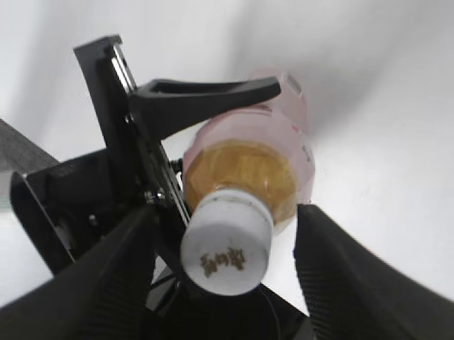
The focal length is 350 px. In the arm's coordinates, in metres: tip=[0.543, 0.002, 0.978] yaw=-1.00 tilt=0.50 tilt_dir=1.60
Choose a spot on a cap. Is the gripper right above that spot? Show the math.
Cap: pixel (225, 241)
Spot straight below the gripper: (225, 230)
Error right in the picture ≈ 0.009 m
Error up in the picture ≈ 0.004 m
Picture right, in the arm's axes = (cos(yaw), sin(yaw)) = (cos(-1.00), sin(-1.00)) = (0.540, -0.841)
Picture up, in the arm's axes = (-sin(yaw), cos(yaw)) = (0.841, 0.540)
Move = error right · picture right + error up · picture up = 0.009 · (0.540, -0.841) + 0.004 · (0.841, 0.540) = (0.008, -0.005) m
Target = tip + move = (0.543, 0.002) + (0.008, -0.005) = (0.551, -0.003) m
Distance to move = √(0.008² + (-0.005)²) = 0.009 m
Lined up (within 0.02 m)? 0.009 < 0.02, so yes
